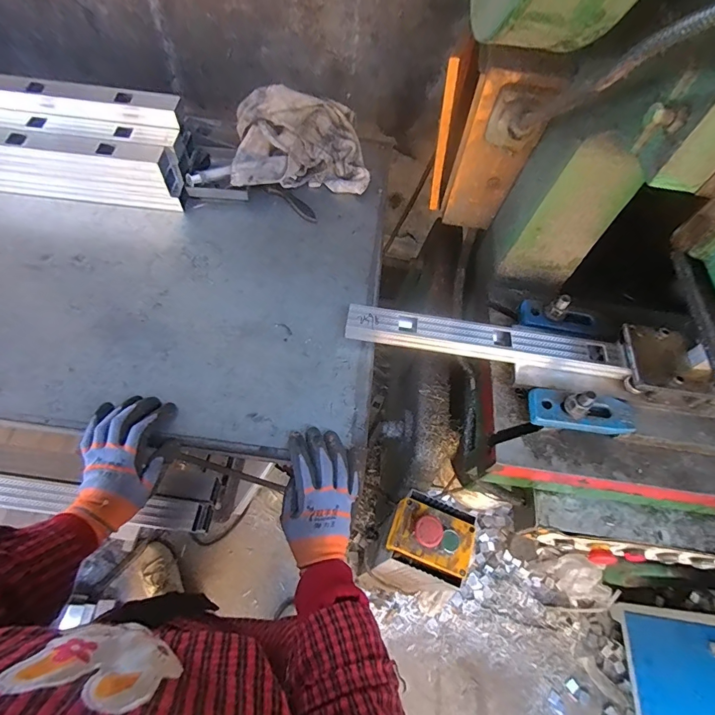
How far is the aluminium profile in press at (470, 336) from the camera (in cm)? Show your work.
Opposite edges: (346, 320), (628, 363)
True size ≈ 41.4 cm
Size in the image = √((628 − 346)² + (363 − 320)²) = 285 px
Focal length ≈ 400 px
Depth = focal length × true size ÷ size in the image = 400 × 41.4 ÷ 285 = 58.1 cm
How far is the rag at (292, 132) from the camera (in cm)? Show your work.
Opposite edges: (230, 175), (370, 175)
True size ≈ 24.2 cm
Size in the image = 370 − 230 = 140 px
Depth = focal length × true size ÷ size in the image = 400 × 24.2 ÷ 140 = 69.1 cm
